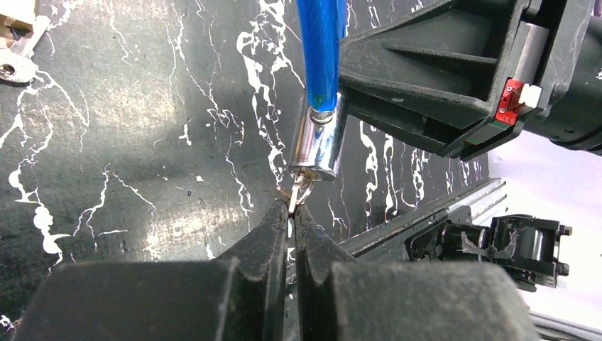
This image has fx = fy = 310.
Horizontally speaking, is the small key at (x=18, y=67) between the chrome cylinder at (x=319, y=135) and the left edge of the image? yes
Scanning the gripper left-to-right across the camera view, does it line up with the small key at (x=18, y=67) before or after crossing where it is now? before
